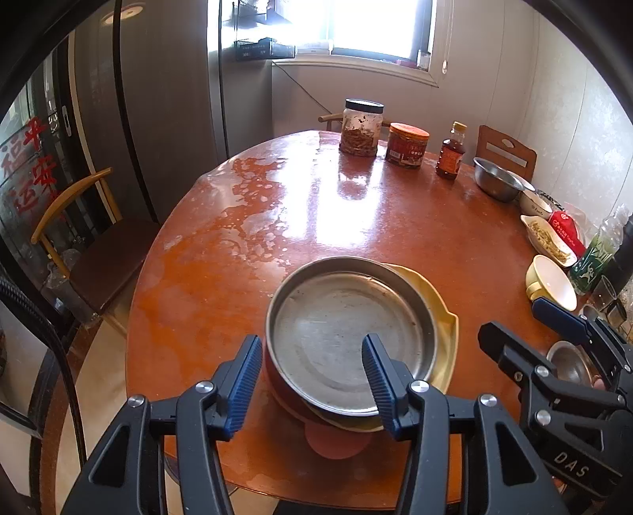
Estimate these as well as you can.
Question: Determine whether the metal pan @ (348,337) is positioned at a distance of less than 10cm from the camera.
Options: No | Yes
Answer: No

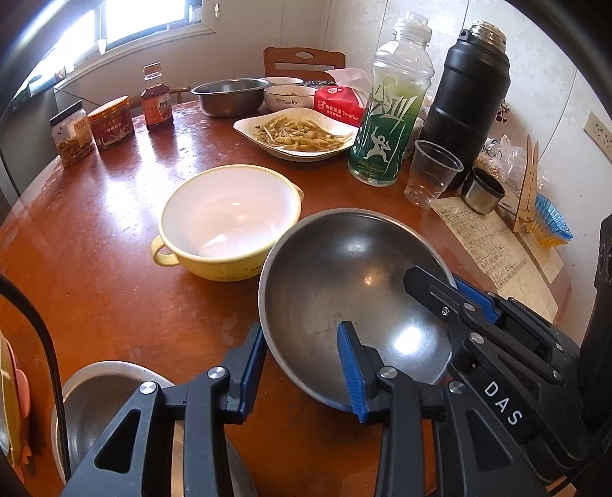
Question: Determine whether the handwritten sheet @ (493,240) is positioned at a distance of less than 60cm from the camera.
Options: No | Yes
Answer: Yes

